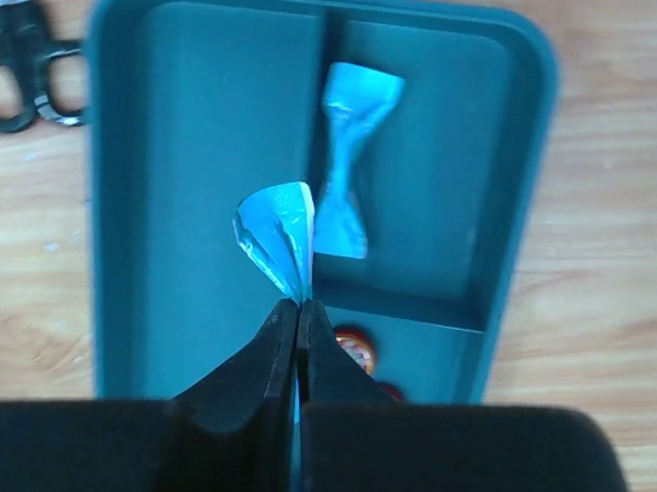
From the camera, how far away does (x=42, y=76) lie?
204 mm

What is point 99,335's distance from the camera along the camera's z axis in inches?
8.20

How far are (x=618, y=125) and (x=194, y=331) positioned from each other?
0.624 feet

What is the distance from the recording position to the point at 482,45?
0.185 m

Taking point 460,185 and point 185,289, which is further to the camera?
point 185,289

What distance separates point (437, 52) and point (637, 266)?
0.114 metres

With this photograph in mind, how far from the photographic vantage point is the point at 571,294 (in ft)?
0.689

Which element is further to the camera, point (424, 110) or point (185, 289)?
point (185, 289)

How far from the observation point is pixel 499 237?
0.189 meters

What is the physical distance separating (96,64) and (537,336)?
7.80 inches

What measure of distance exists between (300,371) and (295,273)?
4.3 cm

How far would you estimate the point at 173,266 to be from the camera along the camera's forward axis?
22.4cm

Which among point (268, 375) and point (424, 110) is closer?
point (268, 375)

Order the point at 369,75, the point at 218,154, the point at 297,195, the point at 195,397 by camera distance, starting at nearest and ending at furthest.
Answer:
the point at 195,397
the point at 297,195
the point at 369,75
the point at 218,154

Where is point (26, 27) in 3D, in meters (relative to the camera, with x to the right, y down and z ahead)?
(-0.117, -0.084, 0.197)

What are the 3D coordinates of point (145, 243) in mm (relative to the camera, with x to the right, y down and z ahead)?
(-78, -1, 221)

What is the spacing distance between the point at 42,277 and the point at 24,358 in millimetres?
47

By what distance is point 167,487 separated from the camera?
0.114 feet

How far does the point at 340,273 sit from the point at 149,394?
4.37 inches

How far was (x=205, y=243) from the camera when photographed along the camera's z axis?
0.219 m

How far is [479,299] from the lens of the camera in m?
0.204

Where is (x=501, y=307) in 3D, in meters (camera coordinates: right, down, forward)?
(0.062, 0.022, 0.186)

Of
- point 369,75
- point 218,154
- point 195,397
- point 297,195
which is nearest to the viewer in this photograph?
point 195,397
